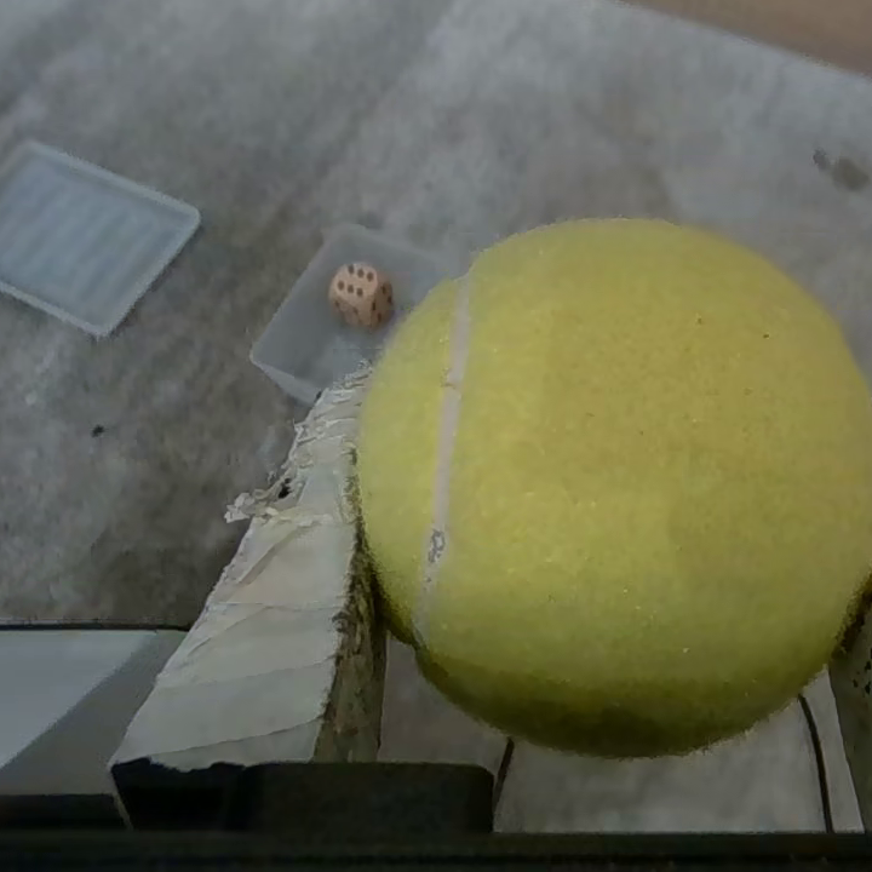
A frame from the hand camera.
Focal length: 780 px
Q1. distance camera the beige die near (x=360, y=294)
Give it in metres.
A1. approx. 0.780 m

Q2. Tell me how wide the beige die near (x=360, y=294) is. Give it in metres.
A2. approx. 0.063 m

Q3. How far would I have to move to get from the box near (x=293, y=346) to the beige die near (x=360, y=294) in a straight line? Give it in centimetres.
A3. approx. 9.8 cm

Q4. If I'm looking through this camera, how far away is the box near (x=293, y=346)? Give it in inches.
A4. approx. 32.1 in

